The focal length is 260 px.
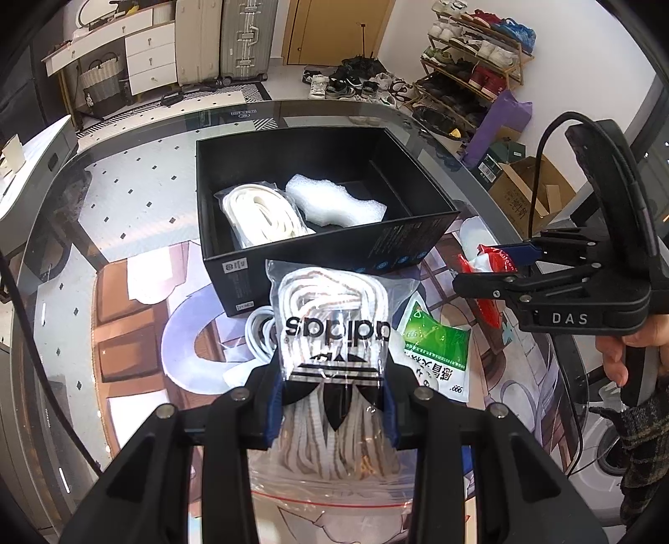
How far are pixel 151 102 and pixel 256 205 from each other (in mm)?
1816

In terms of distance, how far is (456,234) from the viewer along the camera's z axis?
270mm

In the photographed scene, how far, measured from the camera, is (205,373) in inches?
5.93

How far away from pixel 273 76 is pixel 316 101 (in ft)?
5.325

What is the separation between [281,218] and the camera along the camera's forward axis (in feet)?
0.664

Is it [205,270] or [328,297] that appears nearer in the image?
[328,297]

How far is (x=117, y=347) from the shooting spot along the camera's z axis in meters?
0.139

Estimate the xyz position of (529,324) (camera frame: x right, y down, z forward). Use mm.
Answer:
(104, 25, 105)

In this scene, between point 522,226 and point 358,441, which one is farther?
point 522,226

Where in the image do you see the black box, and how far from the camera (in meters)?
[259,268], 0.135 meters

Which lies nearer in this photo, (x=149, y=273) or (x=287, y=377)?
(x=287, y=377)

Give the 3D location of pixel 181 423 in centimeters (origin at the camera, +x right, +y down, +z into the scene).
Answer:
(-4.9, 4.7, 6.3)

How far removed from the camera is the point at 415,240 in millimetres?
186

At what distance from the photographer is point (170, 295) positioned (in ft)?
0.559

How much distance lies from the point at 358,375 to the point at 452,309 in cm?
15.8

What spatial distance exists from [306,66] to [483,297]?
2.455 metres

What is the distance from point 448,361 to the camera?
6.98 inches

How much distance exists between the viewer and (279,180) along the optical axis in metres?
0.228

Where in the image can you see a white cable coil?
[261,334]
